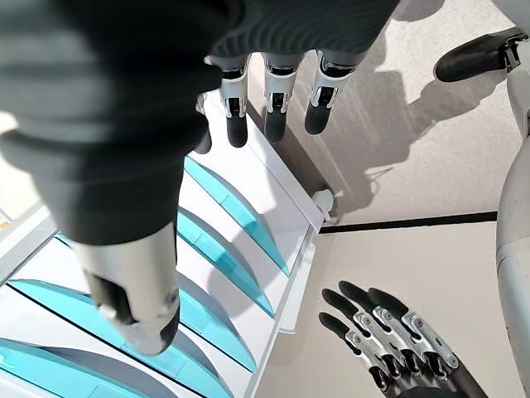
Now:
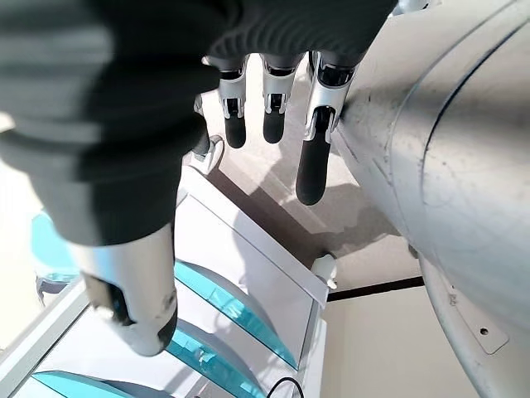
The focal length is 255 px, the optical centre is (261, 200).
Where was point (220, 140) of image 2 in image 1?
hidden
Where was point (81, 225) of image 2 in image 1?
on the gripper
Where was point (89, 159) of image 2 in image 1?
on the gripper
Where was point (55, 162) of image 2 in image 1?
on the gripper
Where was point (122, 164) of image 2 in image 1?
on the gripper
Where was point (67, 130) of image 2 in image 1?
on the gripper
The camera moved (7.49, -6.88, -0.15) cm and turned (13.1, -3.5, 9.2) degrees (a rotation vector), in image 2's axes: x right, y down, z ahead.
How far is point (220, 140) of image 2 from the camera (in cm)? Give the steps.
In image 1: hidden, so can't triangulate
Depth: about 76.6 cm
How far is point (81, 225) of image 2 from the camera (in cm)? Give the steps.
In image 1: it moves with the camera, so can't triangulate
Depth: about 5.3 cm
